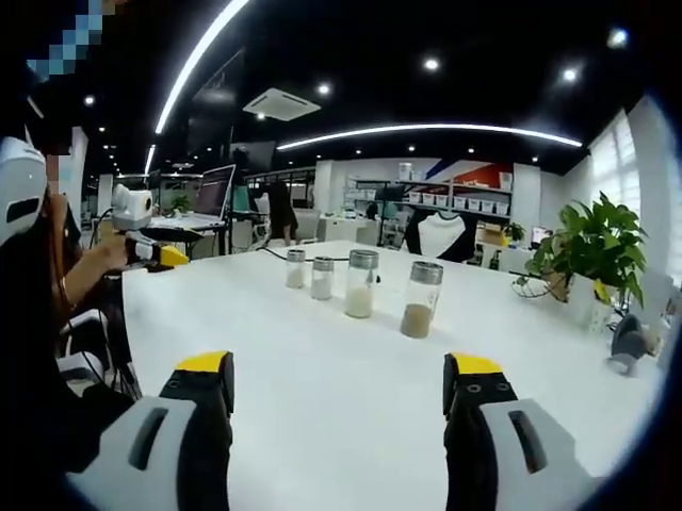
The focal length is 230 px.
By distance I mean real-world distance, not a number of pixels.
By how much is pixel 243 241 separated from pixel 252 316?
208.3 centimetres

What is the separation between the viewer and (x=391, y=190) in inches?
150.66

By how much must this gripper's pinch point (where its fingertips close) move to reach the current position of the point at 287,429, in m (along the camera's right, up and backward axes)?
(-0.060, -0.109, -0.033)

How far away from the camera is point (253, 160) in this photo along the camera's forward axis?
6.393ft

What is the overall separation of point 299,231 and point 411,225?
1.683 meters

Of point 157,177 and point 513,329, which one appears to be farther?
point 157,177

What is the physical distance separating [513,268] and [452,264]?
199.3 cm

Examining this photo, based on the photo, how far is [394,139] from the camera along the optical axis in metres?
4.846

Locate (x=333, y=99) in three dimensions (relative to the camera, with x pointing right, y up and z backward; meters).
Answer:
(-0.089, 2.556, -3.039)

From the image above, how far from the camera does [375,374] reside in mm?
257

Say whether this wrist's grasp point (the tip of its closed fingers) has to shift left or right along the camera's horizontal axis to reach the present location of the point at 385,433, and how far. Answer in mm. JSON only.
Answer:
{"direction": "right", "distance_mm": 34}

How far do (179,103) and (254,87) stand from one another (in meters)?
1.409

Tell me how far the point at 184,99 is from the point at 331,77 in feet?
7.780

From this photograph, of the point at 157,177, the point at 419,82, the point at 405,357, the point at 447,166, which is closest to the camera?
the point at 405,357

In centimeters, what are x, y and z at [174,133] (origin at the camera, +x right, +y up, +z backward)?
(-359.3, 267.2, -338.6)

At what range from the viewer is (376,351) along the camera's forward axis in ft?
1.012

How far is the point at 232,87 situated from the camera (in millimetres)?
599

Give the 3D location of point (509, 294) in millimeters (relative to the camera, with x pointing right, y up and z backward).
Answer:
(563, -128, -572)

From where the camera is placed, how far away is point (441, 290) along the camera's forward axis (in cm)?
59.8

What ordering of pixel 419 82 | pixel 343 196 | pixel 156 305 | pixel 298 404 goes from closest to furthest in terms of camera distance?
pixel 298 404 → pixel 156 305 → pixel 419 82 → pixel 343 196

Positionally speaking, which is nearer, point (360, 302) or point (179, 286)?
point (360, 302)

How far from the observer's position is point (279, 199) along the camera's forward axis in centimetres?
215.4

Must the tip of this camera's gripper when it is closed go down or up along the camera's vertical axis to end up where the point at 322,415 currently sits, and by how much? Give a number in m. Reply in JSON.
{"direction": "down", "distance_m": 0.107}

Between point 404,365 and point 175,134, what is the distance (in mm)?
5633

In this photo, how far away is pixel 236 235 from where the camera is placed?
2.196 m

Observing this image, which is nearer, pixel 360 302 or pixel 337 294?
pixel 360 302

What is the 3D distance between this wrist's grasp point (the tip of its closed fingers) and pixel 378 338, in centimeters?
24.0
